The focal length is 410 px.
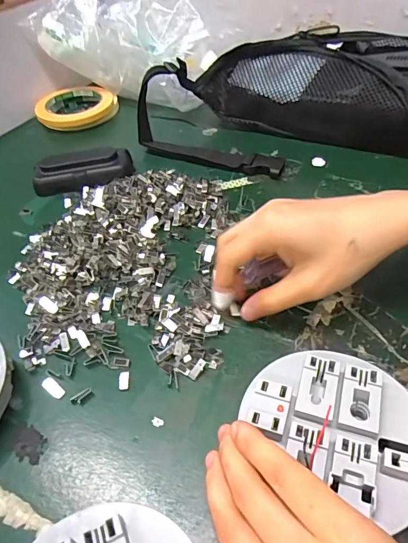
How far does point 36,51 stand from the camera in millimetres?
560

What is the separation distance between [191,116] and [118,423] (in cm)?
41.2

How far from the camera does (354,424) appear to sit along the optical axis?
0.22 meters

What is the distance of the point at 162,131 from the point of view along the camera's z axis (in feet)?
1.76

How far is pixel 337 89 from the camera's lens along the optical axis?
1.370 feet

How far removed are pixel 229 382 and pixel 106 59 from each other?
48.0 cm

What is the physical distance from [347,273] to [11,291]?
0.27 m

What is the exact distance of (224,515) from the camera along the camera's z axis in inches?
7.54

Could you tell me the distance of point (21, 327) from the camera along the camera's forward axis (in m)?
0.32

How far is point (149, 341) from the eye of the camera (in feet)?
0.96

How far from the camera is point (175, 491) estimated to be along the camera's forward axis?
0.736ft

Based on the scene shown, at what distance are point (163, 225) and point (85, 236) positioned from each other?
0.234 feet

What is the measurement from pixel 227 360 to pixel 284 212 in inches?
4.19

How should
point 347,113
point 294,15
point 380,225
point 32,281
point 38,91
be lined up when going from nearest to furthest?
point 380,225 → point 32,281 → point 347,113 → point 294,15 → point 38,91

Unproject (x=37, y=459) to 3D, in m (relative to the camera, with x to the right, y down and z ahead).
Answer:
(-0.099, 0.112, 0.243)

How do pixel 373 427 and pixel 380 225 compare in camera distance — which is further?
pixel 380 225

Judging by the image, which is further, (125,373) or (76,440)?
(125,373)

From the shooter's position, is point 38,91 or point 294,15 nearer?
point 294,15

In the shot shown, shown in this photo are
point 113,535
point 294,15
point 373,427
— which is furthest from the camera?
point 294,15

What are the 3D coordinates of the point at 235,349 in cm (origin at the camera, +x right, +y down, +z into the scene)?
(2.2, 5.4, 28.3)

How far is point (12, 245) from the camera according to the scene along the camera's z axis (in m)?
0.39

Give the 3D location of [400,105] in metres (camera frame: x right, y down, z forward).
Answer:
(0.189, -0.159, 0.390)

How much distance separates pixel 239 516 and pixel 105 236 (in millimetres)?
246
